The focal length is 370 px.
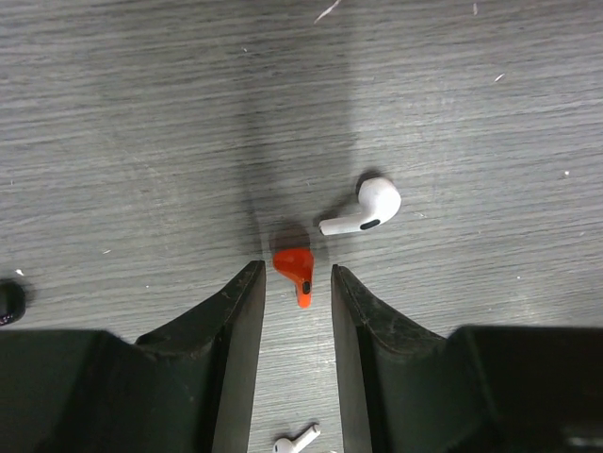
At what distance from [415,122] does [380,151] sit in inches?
0.62

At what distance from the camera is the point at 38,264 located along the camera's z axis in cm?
14.6

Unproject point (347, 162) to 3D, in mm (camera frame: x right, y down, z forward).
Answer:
(17, -24, 137)

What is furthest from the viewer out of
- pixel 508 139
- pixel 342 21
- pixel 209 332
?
pixel 508 139

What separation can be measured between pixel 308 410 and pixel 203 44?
0.621 feet

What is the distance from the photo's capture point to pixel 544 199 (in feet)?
0.505

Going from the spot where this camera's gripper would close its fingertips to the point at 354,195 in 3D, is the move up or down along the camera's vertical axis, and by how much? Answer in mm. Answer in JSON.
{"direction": "up", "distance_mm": 30}

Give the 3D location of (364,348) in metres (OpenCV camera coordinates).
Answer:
(0.012, 0.023, 0.071)

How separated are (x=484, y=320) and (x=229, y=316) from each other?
0.490 feet

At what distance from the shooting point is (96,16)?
0.107 metres

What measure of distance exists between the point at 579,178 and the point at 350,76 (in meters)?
0.107

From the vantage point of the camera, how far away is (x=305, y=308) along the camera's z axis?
0.171 meters

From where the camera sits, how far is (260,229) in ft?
0.485

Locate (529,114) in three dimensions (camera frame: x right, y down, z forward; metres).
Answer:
(0.084, -0.042, 0.135)

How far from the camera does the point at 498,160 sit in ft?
0.470

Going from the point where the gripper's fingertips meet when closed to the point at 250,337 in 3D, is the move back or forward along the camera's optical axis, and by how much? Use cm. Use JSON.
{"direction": "back", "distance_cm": 4.4}

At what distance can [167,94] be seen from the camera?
0.120 meters

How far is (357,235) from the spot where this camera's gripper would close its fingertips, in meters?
0.029

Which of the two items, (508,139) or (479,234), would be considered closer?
(508,139)

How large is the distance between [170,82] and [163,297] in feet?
0.293

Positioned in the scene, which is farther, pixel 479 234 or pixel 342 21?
pixel 479 234

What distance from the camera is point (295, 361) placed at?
18.8 cm

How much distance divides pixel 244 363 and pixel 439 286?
110mm

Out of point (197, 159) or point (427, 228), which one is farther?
point (427, 228)

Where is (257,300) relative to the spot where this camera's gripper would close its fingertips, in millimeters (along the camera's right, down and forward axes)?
(-12, 7, -28)

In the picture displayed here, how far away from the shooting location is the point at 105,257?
147 mm

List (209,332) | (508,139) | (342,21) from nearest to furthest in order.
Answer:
(209,332)
(342,21)
(508,139)
